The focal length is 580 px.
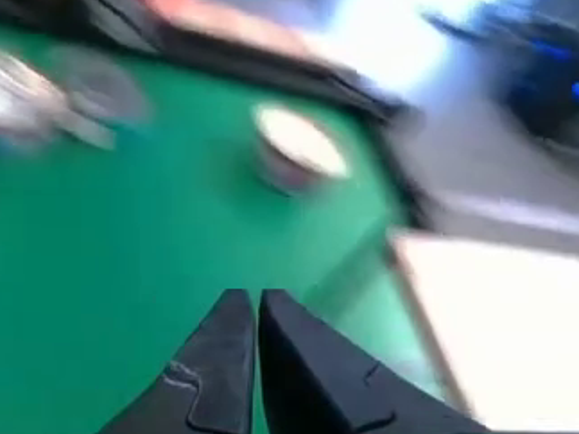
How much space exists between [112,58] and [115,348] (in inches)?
13.19

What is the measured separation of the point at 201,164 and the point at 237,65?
182 millimetres

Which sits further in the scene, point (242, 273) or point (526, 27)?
point (526, 27)

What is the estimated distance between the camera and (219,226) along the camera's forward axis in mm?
491

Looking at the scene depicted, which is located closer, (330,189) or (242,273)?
(242,273)

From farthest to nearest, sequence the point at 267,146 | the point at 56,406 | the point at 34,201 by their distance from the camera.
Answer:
the point at 267,146 → the point at 34,201 → the point at 56,406

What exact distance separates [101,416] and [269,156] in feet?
0.95

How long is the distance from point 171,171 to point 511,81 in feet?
11.14

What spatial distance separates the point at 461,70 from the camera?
365.1 centimetres

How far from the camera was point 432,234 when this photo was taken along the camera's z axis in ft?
2.04

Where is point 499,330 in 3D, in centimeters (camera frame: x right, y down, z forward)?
(10.8, 6.0, 32.2)

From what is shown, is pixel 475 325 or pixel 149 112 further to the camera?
pixel 149 112

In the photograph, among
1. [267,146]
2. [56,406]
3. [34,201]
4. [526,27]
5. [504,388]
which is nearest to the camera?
[504,388]

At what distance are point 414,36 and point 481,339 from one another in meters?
3.62

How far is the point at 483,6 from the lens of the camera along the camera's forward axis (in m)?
4.01

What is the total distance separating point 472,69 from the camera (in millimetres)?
3755

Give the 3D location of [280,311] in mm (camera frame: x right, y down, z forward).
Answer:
(-2, 15, 94)

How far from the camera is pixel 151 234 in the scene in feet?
1.47

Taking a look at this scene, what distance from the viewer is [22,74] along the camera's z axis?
438mm

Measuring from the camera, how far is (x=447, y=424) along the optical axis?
0.06 meters

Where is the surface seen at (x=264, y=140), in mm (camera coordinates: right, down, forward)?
(-25, -71, 547)

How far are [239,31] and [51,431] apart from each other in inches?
22.22

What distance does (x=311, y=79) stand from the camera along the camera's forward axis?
0.72 m
